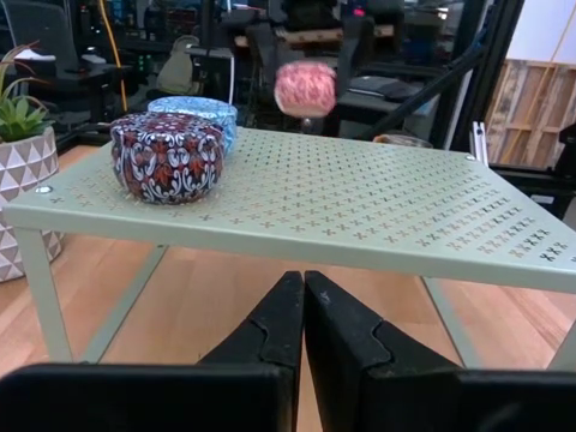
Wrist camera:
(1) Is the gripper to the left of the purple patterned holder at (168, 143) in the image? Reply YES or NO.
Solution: NO
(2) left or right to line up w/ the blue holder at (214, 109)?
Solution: left
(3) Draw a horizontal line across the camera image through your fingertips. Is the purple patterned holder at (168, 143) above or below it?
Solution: above
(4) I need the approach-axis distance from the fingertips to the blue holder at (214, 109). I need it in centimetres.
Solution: 16.3 centimetres
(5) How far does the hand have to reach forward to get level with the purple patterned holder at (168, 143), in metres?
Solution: 0.087 metres
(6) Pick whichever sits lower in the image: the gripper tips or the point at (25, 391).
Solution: the point at (25, 391)
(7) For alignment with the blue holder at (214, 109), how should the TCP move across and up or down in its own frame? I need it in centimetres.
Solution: left: 4.3 centimetres, then up: 3.6 centimetres
